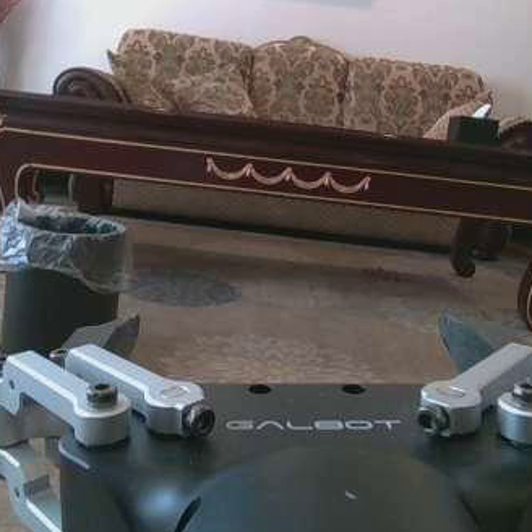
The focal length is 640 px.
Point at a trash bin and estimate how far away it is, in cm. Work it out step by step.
Pixel: (64, 258)
Edge pixels: (7, 277), (128, 277)
Apparent span = 128 - 7 = 121 px
True span ≈ 22.0 cm
Distance from the camera = focal length · true span / apparent span = 640 · 22.0 / 121 = 116.4 cm
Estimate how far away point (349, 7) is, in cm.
377.4
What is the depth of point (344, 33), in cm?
378.9
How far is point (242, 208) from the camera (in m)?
2.859
